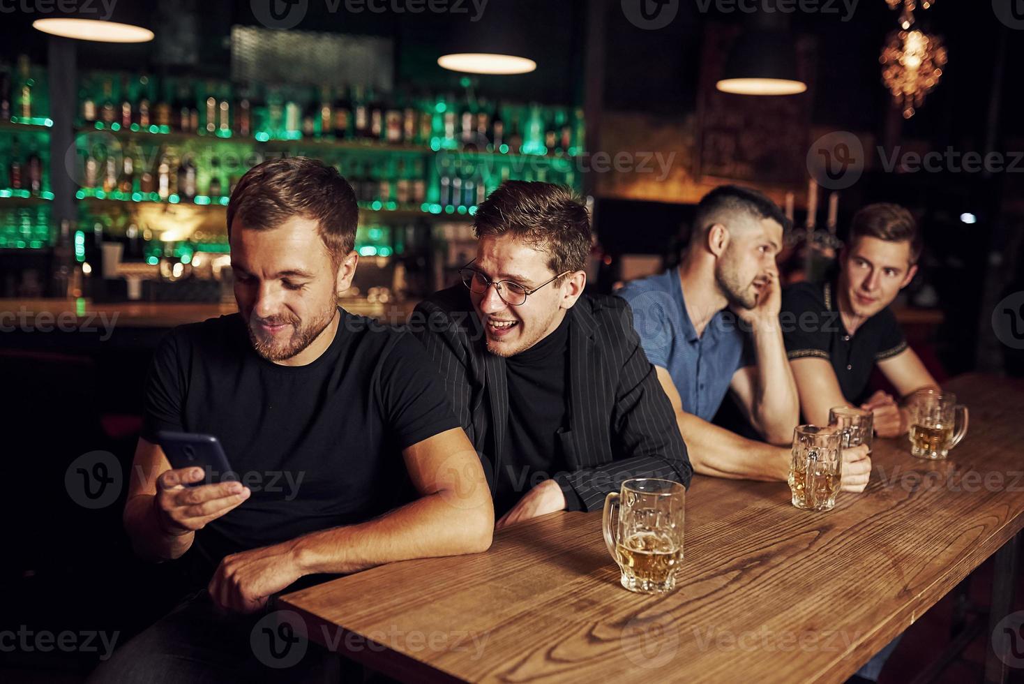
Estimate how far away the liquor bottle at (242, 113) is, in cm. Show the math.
Edge pixels: (242, 94), (241, 136)
Physical span ≈ 24.6 cm
Span in the image = √((242 - 241)² + (136 - 94)²) = 42 px
Focal length ≈ 910 px
Depth = focal length · physical span / span in the image = 910 · 24.6 / 42 = 533.0 cm
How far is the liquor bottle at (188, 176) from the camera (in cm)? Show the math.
Edge pixels: (186, 157), (186, 201)
Physical span ≈ 25.8 cm
Span in the image = 201 - 157 = 44 px
Depth = focal length · physical span / span in the image = 910 · 25.8 / 44 = 533.6 cm
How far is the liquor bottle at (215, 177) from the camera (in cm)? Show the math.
Edge pixels: (215, 156), (215, 197)
Physical span ≈ 24.5 cm
Span in the image = 197 - 156 = 41 px
Depth = focal length · physical span / span in the image = 910 · 24.5 / 41 = 543.8 cm
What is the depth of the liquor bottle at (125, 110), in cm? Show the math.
Edge pixels: (126, 96), (126, 128)
Physical span ≈ 17.9 cm
Span in the image = 128 - 96 = 32 px
Depth = focal length · physical span / span in the image = 910 · 17.9 / 32 = 509.0 cm
